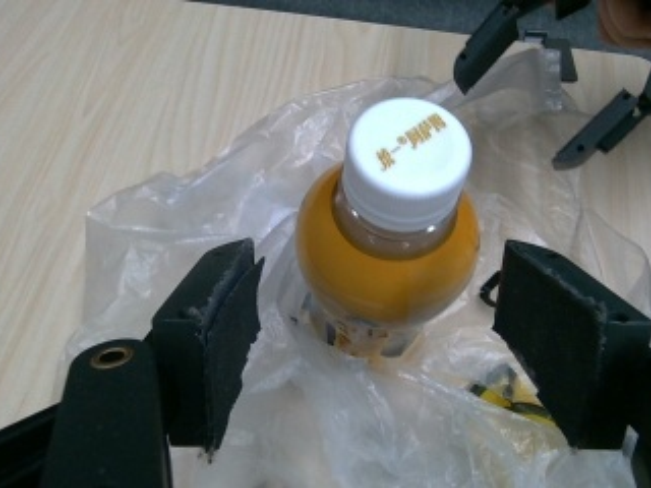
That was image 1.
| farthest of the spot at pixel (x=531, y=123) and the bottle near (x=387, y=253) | spot at pixel (x=531, y=123) |
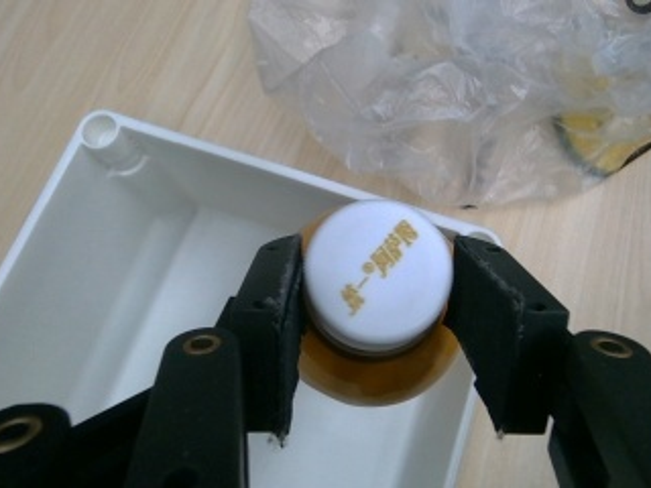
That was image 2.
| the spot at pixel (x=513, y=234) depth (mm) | 257 |
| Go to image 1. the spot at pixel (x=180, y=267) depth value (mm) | 233 |
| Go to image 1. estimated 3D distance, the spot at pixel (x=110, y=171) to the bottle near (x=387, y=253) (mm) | 248 |
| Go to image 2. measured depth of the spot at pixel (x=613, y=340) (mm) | 68 |
